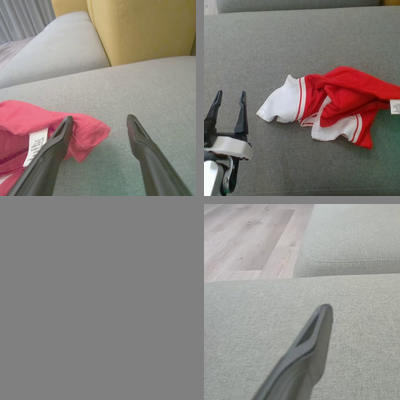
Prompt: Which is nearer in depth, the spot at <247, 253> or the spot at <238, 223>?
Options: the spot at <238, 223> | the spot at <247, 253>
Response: the spot at <247, 253>

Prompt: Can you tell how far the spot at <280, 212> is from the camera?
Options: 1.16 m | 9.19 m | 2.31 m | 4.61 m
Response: 2.31 m

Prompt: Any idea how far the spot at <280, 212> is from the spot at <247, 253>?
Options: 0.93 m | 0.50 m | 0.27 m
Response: 0.93 m

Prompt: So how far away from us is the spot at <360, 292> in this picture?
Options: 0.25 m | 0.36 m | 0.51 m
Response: 0.36 m

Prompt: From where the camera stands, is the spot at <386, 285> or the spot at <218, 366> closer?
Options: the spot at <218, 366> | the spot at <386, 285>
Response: the spot at <218, 366>

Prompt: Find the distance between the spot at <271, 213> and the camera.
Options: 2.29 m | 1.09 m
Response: 2.29 m

